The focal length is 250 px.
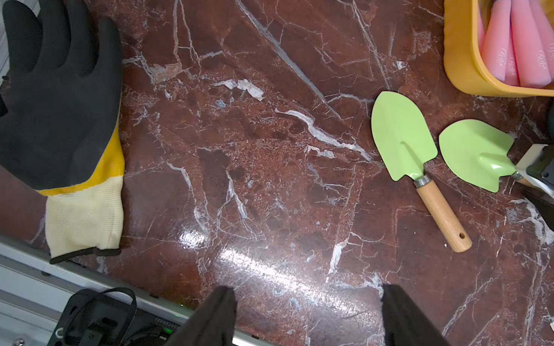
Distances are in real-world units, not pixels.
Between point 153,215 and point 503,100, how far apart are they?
1.468 feet

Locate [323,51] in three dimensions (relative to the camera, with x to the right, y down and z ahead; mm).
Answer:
(56, -135, 285)

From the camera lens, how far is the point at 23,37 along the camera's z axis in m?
0.259

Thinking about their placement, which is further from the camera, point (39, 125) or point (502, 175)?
point (502, 175)

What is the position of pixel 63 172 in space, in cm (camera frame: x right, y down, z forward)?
(-20.2, -0.2, 27.0)

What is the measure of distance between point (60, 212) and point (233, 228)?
168 mm

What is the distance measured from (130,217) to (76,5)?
0.204 meters

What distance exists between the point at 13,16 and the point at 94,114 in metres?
0.113

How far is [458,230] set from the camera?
26.4cm

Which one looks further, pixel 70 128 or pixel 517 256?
pixel 517 256

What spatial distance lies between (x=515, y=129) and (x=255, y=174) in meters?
0.342

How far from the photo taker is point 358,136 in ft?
0.955

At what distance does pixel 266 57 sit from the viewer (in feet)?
0.935

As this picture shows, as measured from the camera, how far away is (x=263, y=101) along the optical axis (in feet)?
0.945

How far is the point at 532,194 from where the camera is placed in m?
0.285

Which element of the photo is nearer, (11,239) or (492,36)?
(492,36)

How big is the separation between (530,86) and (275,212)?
315mm

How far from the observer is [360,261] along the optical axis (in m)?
0.300

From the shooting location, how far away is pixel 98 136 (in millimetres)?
261

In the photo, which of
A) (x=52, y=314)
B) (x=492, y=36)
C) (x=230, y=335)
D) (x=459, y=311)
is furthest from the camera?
(x=459, y=311)

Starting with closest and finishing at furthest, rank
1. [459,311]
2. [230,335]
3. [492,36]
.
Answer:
[230,335] < [492,36] < [459,311]

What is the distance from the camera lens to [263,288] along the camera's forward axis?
0.301 metres

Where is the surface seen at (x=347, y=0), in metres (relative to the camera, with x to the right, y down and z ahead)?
(0.085, -0.194, 0.281)
